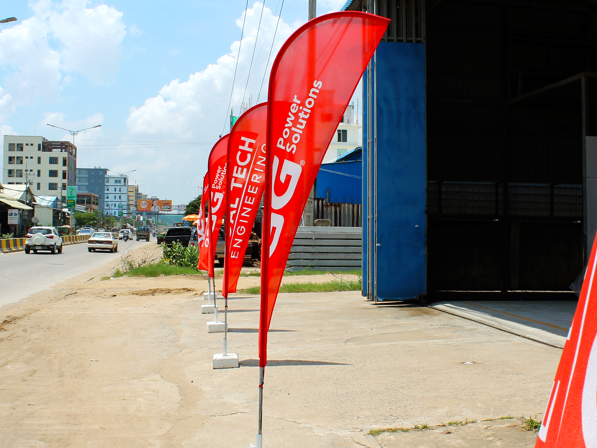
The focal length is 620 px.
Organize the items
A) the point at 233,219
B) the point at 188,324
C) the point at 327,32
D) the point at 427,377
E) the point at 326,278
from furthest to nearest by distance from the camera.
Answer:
the point at 326,278
the point at 188,324
the point at 233,219
the point at 427,377
the point at 327,32

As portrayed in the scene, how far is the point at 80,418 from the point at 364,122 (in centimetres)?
1011

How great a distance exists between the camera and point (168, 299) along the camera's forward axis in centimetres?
1477

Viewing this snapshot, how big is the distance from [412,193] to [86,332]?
712cm

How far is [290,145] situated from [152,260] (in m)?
26.4

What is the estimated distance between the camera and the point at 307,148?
14.0 ft

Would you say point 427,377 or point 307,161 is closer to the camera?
point 307,161

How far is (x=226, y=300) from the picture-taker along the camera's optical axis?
8070 mm

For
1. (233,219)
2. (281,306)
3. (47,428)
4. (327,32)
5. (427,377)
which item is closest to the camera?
(327,32)

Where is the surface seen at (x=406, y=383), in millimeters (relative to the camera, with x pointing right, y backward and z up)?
(1107, -6410, -1639)

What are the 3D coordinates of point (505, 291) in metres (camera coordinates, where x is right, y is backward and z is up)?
(4.83, -14.62, -1.57)

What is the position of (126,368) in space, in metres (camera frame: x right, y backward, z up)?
(-2.05, -7.39, -1.72)

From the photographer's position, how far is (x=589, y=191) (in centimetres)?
1235

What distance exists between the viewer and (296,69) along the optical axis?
13.7ft

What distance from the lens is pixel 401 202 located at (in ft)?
43.4

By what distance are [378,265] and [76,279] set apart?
12.0 meters

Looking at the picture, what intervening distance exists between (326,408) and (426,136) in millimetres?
9001

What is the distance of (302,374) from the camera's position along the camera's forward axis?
6.85 metres

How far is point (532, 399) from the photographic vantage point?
570 cm

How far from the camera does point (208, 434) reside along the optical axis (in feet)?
16.3

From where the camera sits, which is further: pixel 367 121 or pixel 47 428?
pixel 367 121

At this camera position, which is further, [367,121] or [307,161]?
[367,121]

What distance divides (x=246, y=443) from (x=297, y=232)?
59.5ft
